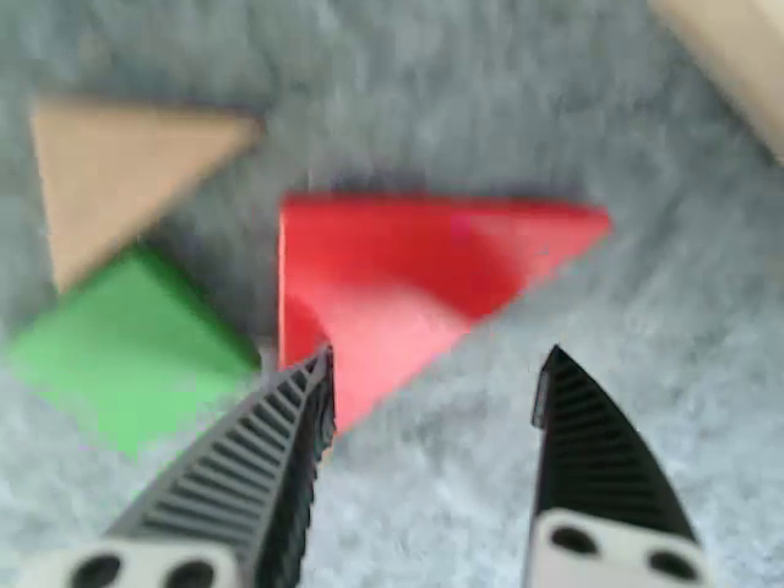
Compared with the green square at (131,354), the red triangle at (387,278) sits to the right in the photo.
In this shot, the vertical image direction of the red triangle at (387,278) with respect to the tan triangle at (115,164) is down.
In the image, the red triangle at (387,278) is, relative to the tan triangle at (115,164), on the right.
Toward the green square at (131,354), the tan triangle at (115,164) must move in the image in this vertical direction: down.
